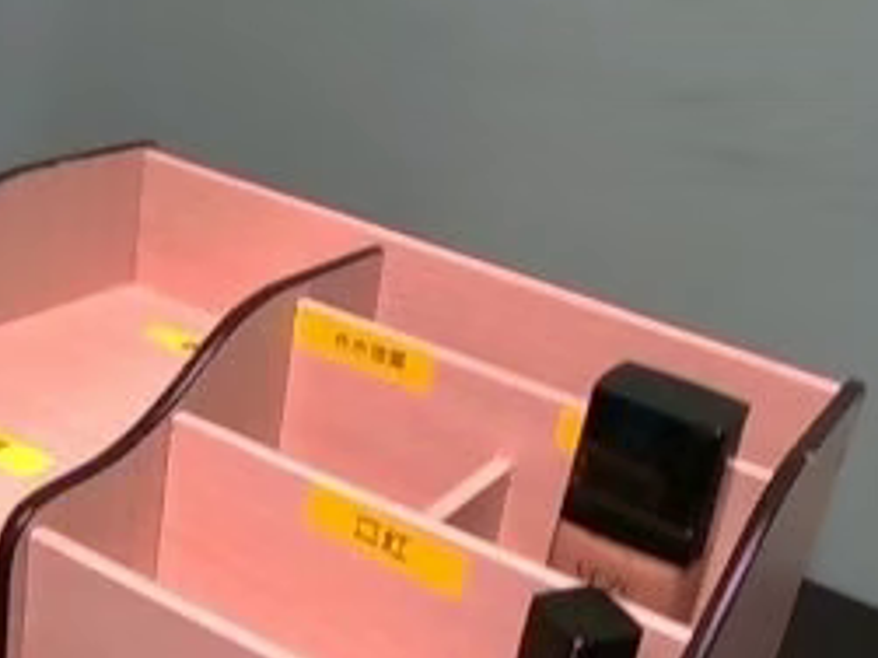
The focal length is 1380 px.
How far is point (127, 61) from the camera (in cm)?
71.1
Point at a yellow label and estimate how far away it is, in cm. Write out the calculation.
Position in the image: (386, 540)
Edges: (308, 501), (468, 580)
Size in the image = sqrt((468 - 308)**2 + (580 - 501)**2) = 178 px
Actual size ~ 5.0 cm
Distance from the camera = focal length * actual size / size in the image = 1380 * 5.0 / 178 = 38.8 cm
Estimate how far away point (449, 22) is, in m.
0.61
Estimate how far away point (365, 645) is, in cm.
38.0
